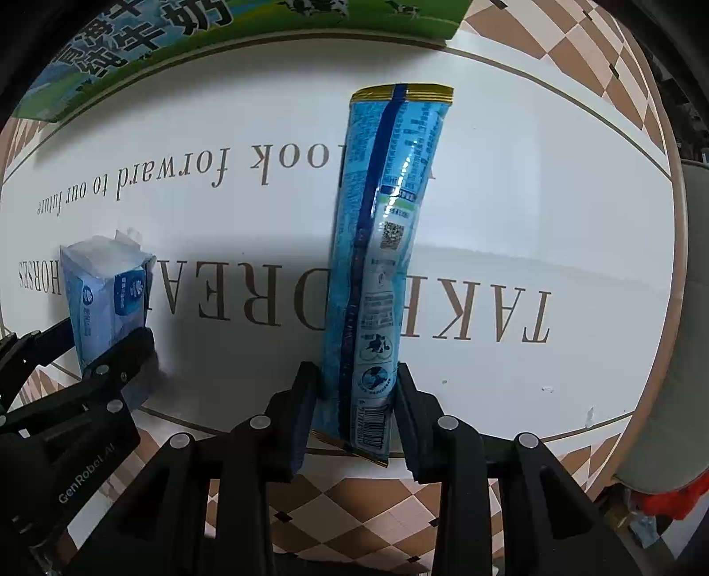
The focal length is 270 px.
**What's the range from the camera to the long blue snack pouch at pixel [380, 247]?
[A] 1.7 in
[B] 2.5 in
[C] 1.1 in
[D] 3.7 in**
D

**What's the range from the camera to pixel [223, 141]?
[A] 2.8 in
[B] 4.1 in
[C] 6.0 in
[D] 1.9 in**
B

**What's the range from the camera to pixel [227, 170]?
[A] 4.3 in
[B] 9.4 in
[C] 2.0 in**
A

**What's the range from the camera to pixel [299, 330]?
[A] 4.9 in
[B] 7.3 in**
A

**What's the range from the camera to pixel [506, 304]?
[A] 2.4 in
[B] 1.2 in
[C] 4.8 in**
C

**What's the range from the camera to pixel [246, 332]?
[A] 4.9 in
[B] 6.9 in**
A

